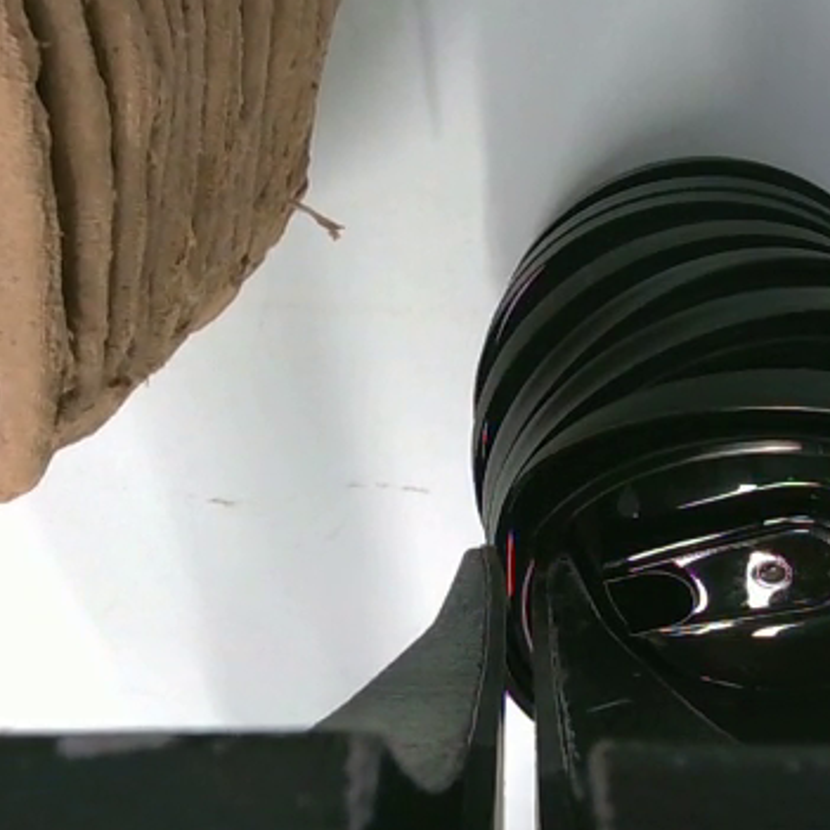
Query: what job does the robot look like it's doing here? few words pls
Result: Picking from a stack
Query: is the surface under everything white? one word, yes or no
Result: Yes
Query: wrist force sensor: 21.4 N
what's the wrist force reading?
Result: The wrist force sensor reads 21.4 N.
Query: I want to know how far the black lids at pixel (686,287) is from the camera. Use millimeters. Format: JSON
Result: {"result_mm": 137}
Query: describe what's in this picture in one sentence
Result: A gripper's dark jaws reach over the edge of a stack of glossy black lid-like pieces, with a stack of rough brown fibrous pieces at the upper left on a white surface.
